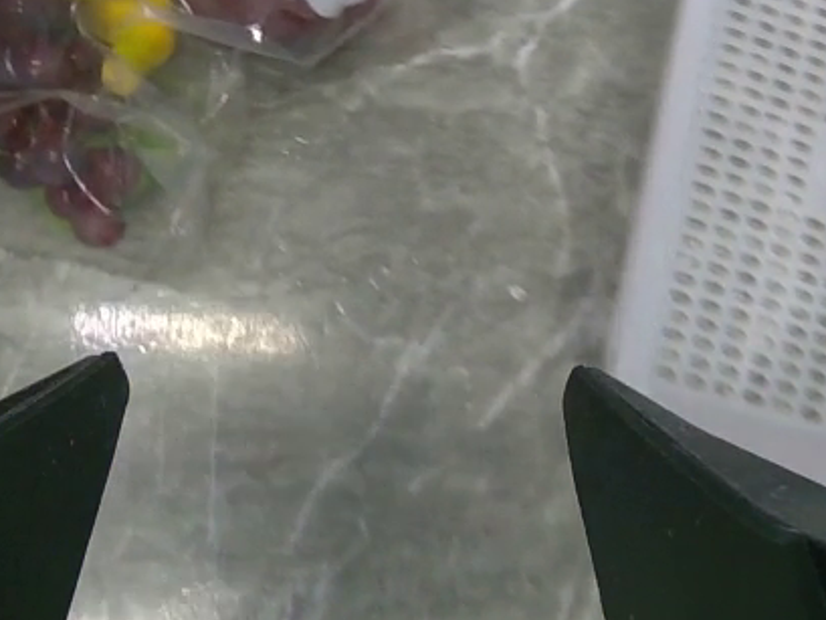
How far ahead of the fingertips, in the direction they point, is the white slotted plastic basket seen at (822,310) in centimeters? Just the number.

16.7

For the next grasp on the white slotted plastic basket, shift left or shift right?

right

